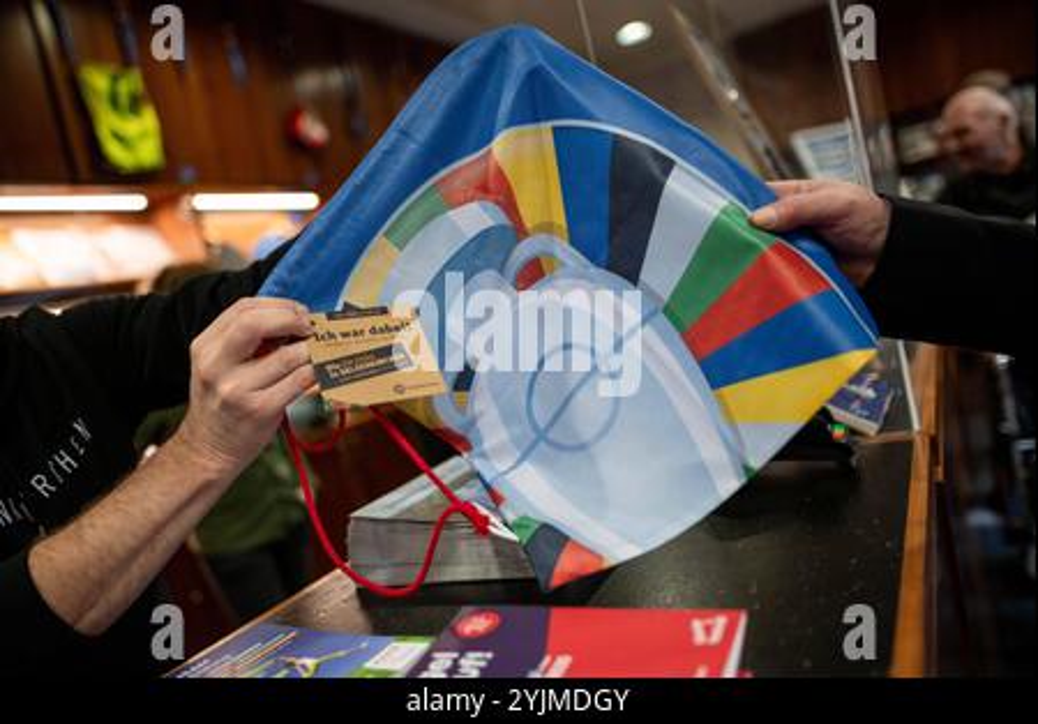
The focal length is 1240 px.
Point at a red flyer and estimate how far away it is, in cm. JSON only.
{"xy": [587, 644], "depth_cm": 78.7}
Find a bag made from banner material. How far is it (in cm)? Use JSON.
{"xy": [554, 240], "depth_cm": 87.0}
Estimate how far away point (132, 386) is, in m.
1.14
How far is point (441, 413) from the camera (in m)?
0.90
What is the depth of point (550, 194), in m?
0.87
